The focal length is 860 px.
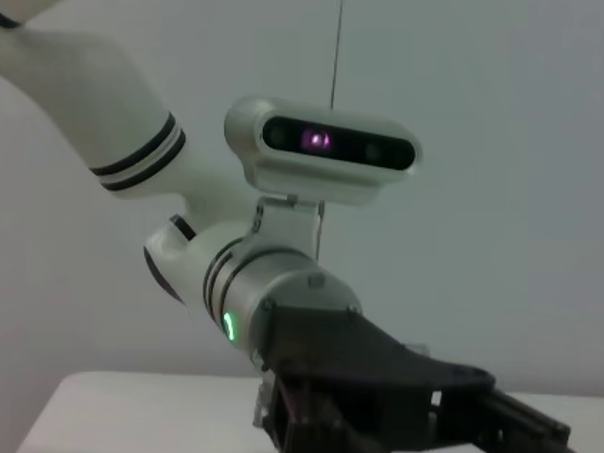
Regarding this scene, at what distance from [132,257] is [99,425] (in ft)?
0.53

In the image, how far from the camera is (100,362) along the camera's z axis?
0.80 metres

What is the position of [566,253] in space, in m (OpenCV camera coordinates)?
(0.248, 0.026, 0.800)

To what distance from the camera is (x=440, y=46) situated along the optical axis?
0.76 meters

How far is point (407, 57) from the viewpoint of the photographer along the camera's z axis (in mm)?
758

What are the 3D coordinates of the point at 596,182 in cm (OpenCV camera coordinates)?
(27.2, -4.1, 78.8)

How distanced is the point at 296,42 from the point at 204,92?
91 mm

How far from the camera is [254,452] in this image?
0.65 m

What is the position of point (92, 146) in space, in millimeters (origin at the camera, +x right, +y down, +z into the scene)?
(-112, -43, 471)

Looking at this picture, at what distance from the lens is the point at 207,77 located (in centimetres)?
75.3

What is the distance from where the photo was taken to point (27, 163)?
2.497ft

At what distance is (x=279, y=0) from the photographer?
0.74m

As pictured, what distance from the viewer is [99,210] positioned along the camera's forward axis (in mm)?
772

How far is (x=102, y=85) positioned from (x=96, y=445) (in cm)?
29.7

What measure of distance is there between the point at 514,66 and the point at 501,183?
0.351 feet

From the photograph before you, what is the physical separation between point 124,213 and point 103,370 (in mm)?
142

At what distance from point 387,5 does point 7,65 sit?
0.40m

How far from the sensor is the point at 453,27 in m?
0.75
